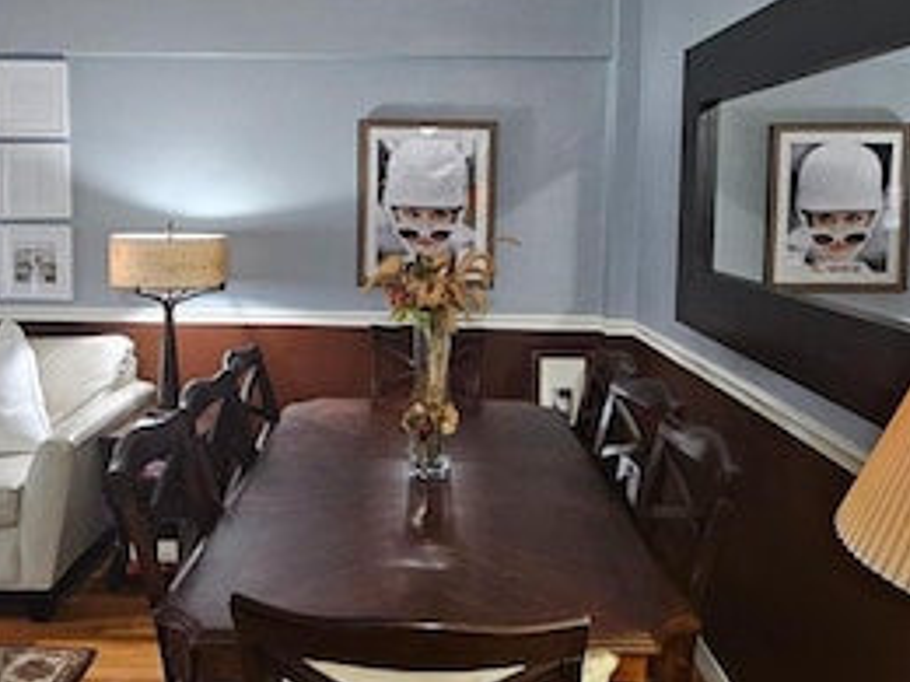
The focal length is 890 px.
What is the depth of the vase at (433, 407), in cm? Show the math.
Opposite edges: (440, 316), (420, 480)
True span: about 40.3 cm
Apparent span = sqrt((440 - 420)^2 + (480 - 316)^2) = 165 px
Distance = focal length * true span / apparent span = 890 * 40.3 / 165 = 217.4 cm
